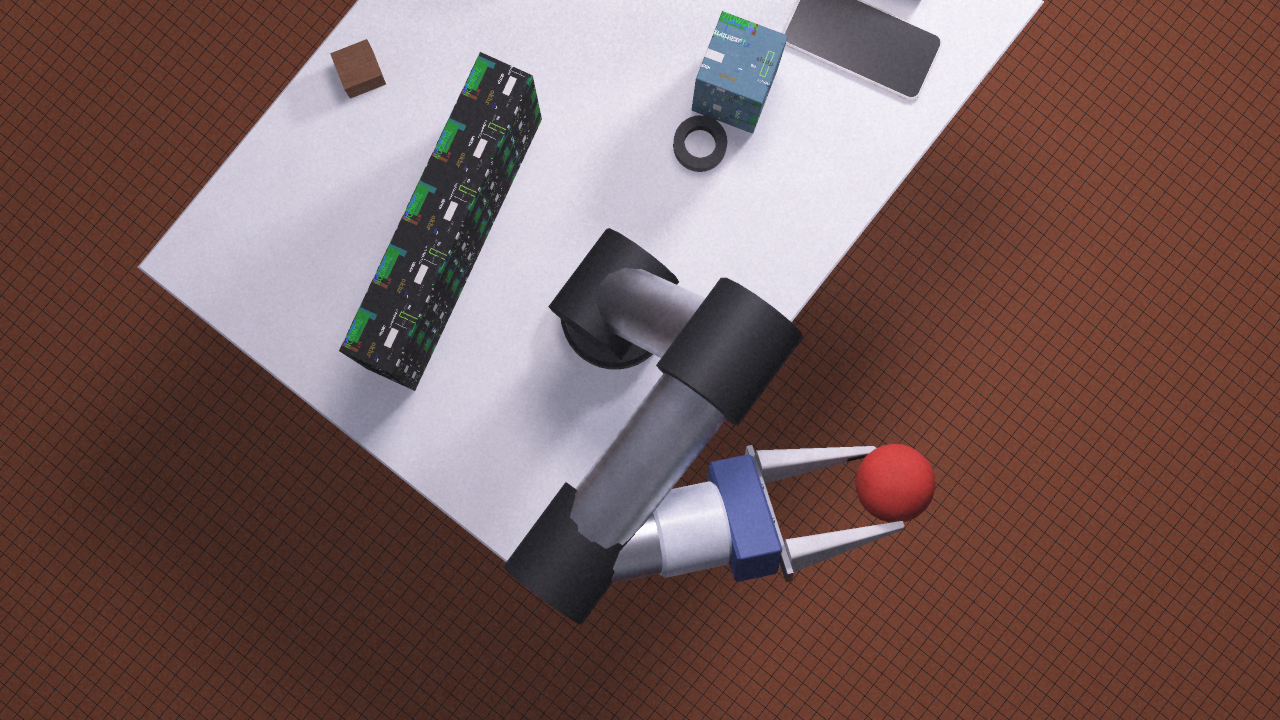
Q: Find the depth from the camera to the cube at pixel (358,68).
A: 1.92 m
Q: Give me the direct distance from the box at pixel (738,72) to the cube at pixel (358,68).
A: 0.39 m
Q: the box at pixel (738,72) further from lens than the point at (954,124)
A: no
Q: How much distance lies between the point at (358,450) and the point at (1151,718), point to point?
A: 1.13 m
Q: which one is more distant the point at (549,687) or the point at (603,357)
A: the point at (549,687)
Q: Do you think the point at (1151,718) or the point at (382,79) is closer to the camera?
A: the point at (382,79)
